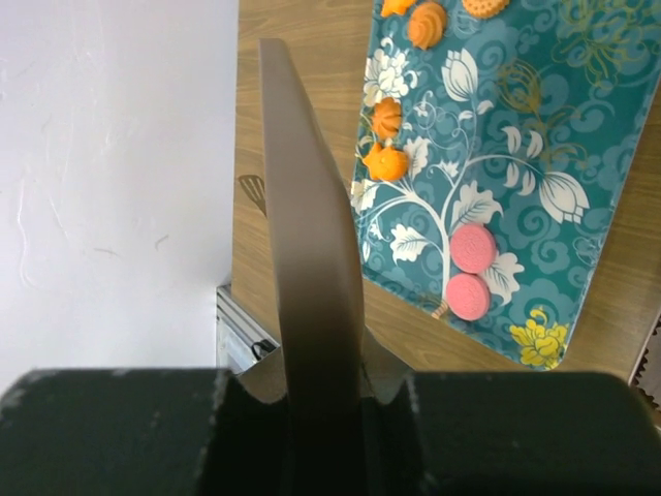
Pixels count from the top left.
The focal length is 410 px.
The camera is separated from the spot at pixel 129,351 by 79.9 cm.
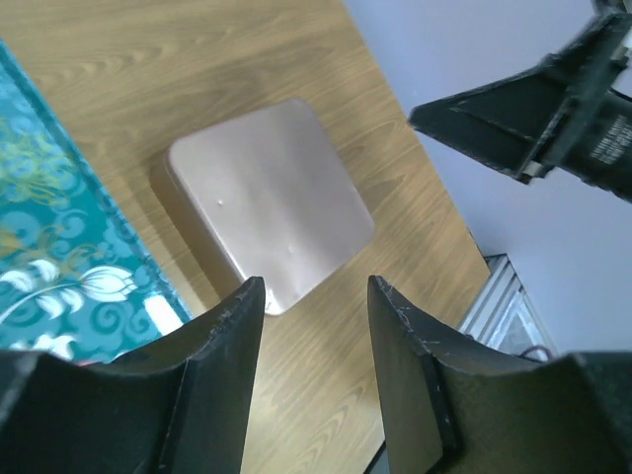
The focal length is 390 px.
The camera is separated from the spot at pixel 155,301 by 35.0 cm.
